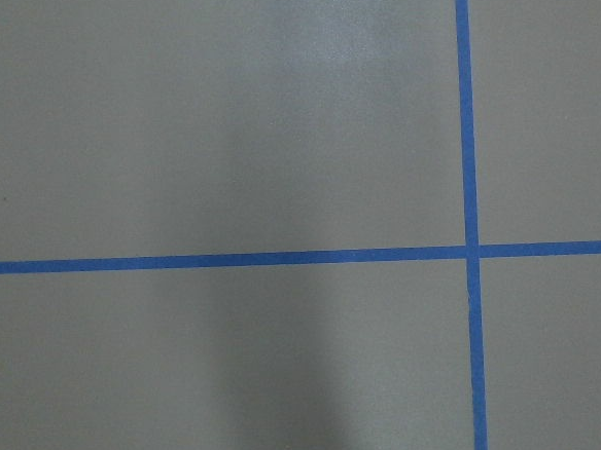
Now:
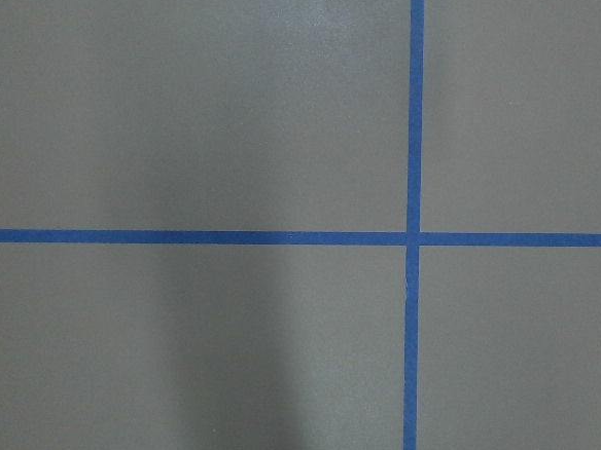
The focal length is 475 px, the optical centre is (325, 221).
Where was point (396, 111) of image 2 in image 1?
[449, 131]
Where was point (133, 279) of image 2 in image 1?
[207, 301]
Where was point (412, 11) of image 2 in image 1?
[458, 39]
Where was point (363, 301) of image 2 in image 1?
[427, 314]
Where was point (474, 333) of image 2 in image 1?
[539, 342]
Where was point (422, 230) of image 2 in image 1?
[481, 243]
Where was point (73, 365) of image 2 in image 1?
[153, 385]
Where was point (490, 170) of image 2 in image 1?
[543, 182]
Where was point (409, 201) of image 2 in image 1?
[466, 216]
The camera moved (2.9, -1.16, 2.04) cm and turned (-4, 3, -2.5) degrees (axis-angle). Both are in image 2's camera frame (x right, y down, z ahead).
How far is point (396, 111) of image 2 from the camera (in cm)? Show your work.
Match in image 1: (449, 131)
Lens distortion: small
Corrected for the turn = (449, 131) rotated by (4, -3, 2.5) degrees = (429, 103)
Shift in x = 429 - 396 = 33 px
Pixels from centre = 429 - 325 = 104 px
Depth = (focal length * move right - pixels from centre * move ahead) / shift = (475 * 2.9 - 104 * 2.04) / 33 = (1377.5 - 212.16) / 33 = 1165.34 / 33 = 35.3 cm
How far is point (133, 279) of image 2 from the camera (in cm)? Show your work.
Match in image 1: (207, 301)
Lens distortion: small
Corrected for the turn = (207, 301) rotated by (4, -3, 2.5) degrees = (179, 262)
Shift in x = 179 - 133 = 46 px
Pixels from centre = 179 - 325 = -146 px
Depth = (focal length * move right - pixels from centre * move ahead) / shift = (475 * 2.9 - (-146) * 2.04) / 46 = (1377.5 - (-297.84)) / 46 = 1675.34 / 46 = 36.4 cm
